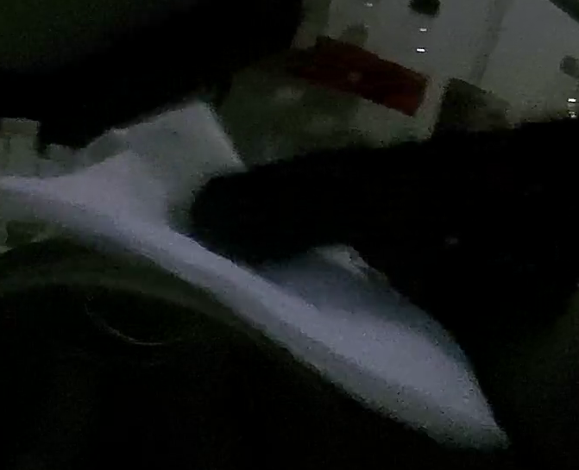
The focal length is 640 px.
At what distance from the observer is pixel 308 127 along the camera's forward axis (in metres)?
0.686

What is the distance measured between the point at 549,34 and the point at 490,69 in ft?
0.414

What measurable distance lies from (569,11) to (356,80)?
0.224 m

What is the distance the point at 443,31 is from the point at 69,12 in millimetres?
420

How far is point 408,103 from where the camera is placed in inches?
25.30

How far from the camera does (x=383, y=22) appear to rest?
0.629m

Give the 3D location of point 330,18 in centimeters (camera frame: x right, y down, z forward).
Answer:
(4.7, -22.5, 64.5)

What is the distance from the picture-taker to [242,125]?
0.646 m

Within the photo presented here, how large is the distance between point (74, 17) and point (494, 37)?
50.5 centimetres

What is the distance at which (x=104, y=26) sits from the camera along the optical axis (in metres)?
0.534

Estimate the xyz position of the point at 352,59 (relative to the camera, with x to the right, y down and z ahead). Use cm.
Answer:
(6.3, -16.9, 60.7)

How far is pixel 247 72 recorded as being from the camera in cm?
62.5

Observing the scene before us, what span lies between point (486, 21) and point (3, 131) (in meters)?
0.588

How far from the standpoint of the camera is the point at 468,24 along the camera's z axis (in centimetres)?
73.7

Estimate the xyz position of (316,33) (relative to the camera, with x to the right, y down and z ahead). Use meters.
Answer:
(0.031, -0.207, 0.641)

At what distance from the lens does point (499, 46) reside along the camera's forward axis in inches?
30.47

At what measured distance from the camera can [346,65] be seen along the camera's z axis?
23.91 inches

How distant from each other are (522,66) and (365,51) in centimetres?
31.4
